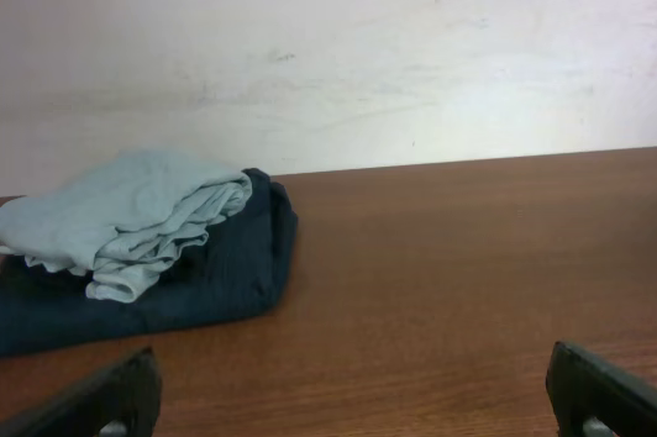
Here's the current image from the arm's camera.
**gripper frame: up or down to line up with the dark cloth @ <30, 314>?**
Down

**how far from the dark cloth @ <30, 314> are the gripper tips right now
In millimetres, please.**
~337 millimeters

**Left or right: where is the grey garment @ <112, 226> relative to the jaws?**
Left

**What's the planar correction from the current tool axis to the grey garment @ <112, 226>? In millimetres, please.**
196 millimeters to the left and 71 millimeters down

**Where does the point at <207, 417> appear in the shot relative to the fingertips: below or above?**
Below

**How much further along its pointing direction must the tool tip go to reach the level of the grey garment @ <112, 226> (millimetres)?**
~215 millimeters

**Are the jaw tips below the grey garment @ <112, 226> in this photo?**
Yes

